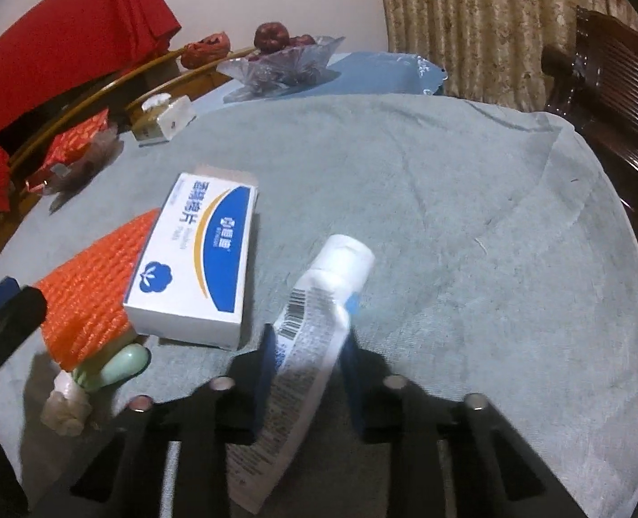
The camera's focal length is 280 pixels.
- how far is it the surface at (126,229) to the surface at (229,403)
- 14.9 cm.
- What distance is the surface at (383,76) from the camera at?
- 45.9 cm.
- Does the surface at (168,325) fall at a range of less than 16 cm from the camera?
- Yep.
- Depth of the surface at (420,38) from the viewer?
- 152.7 cm.
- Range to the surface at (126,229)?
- 15.4 cm.
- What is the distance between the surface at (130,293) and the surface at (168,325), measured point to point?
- 2.3 cm.
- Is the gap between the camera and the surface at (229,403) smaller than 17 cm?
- Yep.
